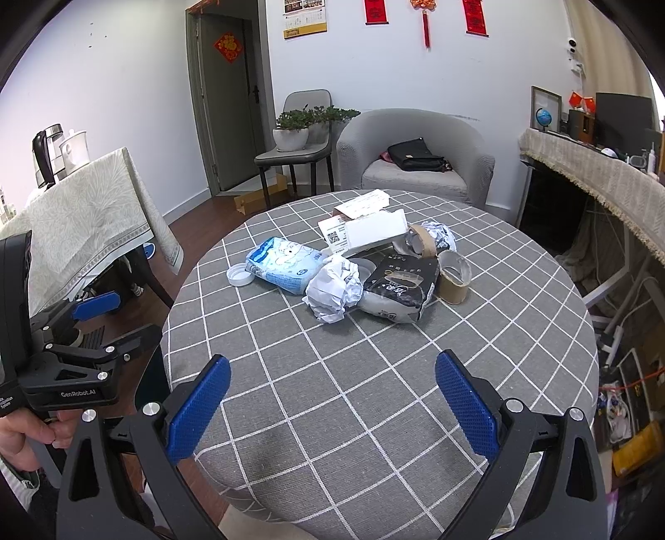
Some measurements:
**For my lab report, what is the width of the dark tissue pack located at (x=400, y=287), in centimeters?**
Just about 5.5 centimeters.

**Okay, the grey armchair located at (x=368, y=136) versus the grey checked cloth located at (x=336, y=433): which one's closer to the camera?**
The grey checked cloth is closer.

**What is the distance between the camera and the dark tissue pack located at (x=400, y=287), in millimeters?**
195 millimeters.

